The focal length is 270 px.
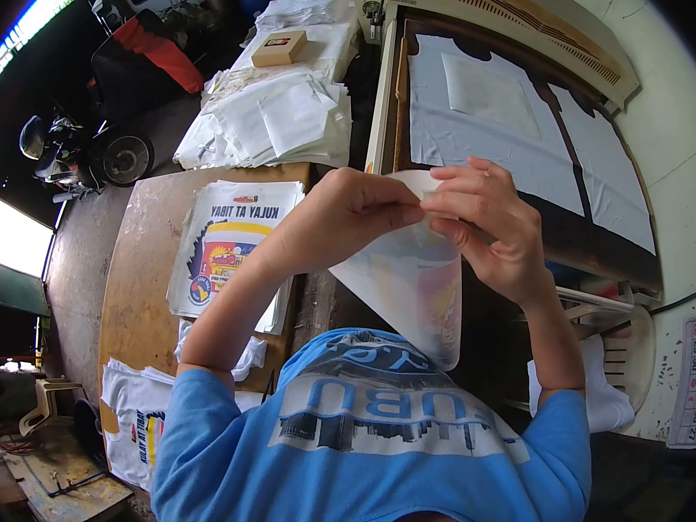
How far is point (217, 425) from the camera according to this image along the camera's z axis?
17.4 cm

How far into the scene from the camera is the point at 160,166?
1.898 m

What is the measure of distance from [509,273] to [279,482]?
0.230 metres

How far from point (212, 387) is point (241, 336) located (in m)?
0.069

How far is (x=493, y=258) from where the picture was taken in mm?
187

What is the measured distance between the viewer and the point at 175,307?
629mm

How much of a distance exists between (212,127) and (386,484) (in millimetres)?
1100

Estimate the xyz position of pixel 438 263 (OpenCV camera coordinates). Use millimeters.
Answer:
(82, 2, 236)

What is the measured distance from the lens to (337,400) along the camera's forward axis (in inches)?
9.05

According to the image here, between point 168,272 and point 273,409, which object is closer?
point 273,409

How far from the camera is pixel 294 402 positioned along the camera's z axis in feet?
0.741

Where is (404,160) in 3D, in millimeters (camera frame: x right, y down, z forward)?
(126, -226, 563)

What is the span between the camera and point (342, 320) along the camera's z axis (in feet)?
4.311

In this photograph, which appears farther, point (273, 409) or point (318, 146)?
point (318, 146)

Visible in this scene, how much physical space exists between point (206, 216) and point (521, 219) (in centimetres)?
77.9

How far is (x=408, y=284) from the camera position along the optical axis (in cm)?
26.5

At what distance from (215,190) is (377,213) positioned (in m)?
0.707

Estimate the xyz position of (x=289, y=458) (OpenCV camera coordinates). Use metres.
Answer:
(-0.044, 0.148, 0.157)

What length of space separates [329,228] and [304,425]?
0.163 metres

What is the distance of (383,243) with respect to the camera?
0.240 m
